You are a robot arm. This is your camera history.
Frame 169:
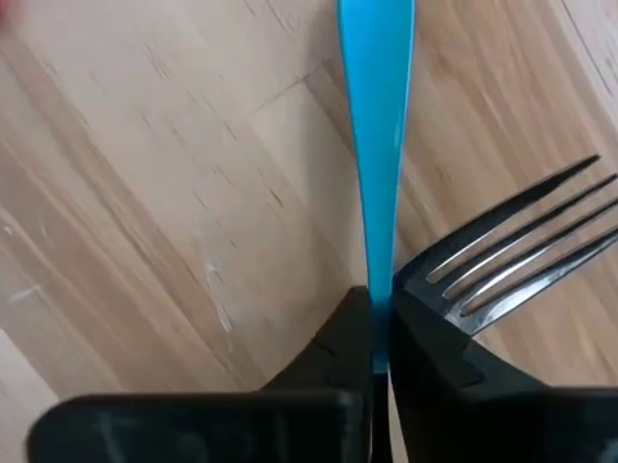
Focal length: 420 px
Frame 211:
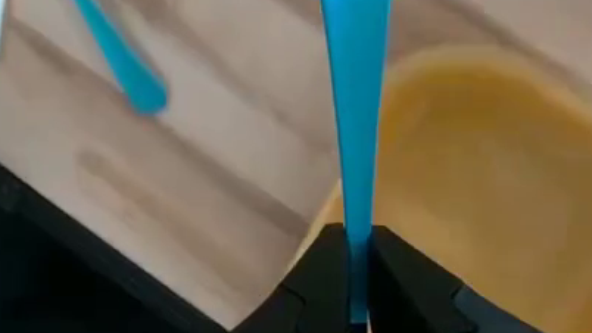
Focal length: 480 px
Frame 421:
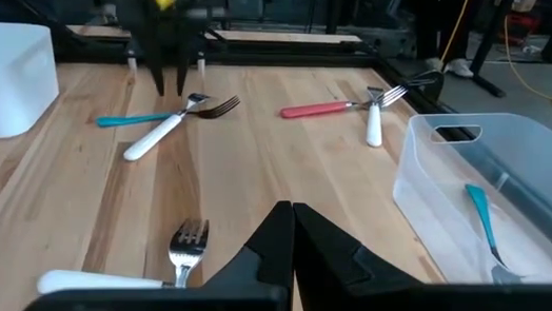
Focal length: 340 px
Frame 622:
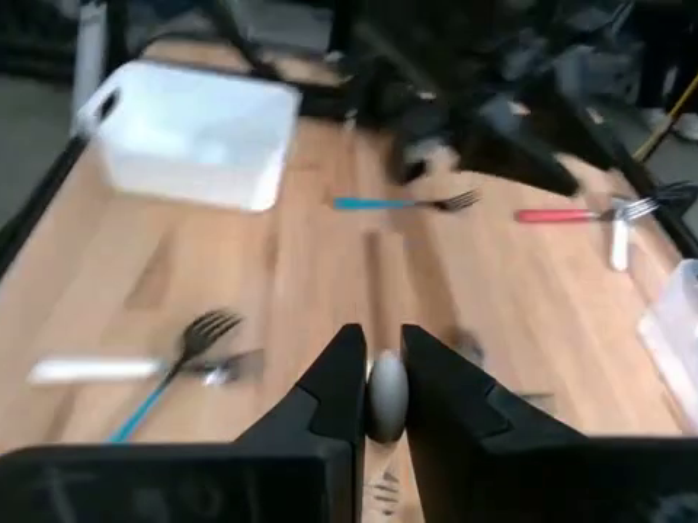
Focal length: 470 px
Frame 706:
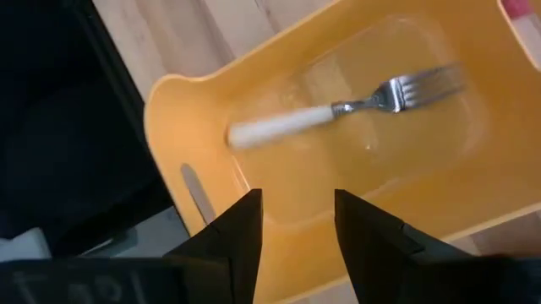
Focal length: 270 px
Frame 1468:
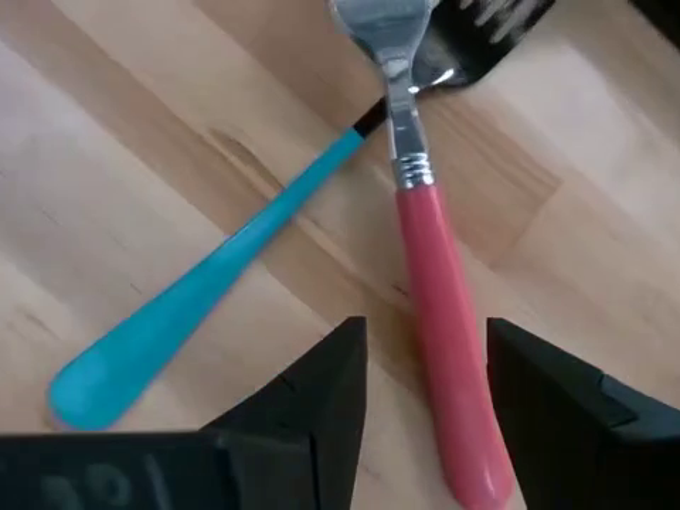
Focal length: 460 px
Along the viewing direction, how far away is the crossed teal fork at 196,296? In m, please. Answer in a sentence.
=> The crossed teal fork at 196,296 sits about 0.133 meters away.
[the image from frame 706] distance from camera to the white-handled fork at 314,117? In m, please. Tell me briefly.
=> Roughly 0.204 meters from the viewpoint.
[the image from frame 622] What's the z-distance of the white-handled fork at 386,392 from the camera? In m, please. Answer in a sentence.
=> It's about 0.085 meters away.
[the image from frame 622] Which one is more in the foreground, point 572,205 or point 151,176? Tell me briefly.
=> Point 151,176, it seems.
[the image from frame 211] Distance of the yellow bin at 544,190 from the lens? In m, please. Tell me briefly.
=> 0.213 meters or so.
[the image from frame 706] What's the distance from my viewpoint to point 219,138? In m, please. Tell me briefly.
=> Roughly 0.221 meters from the viewpoint.
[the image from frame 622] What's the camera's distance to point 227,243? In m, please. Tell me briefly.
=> Roughly 0.464 meters from the viewpoint.
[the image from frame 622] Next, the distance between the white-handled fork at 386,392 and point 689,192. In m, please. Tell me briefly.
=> Somewhere around 0.736 meters.
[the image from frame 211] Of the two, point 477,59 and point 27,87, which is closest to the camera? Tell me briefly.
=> Point 477,59, it seems.
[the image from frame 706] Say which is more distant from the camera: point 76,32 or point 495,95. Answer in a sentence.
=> Point 76,32 is the more distant one.
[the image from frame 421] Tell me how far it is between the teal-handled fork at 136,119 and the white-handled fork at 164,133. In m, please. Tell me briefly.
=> About 0.049 meters.
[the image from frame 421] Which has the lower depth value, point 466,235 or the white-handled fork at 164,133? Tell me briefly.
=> point 466,235
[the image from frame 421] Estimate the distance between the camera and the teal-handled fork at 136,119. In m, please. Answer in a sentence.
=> Its depth is about 0.408 meters.
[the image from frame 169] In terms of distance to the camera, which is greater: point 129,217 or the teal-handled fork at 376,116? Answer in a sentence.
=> My answer is point 129,217.
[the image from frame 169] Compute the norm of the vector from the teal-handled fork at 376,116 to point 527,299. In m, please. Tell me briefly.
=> 0.060 meters
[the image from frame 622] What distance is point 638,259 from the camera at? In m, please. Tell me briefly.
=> Somewhere near 0.570 meters.
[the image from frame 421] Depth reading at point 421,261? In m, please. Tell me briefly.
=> Estimated at 0.291 meters.
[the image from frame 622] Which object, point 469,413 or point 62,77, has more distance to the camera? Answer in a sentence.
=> Point 62,77 is more distant.
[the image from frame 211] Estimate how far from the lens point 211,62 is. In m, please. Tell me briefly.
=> Close to 0.249 meters.
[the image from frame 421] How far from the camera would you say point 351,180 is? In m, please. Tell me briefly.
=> 0.367 meters.
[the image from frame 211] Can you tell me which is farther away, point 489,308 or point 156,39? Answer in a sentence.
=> The farther one is point 156,39.
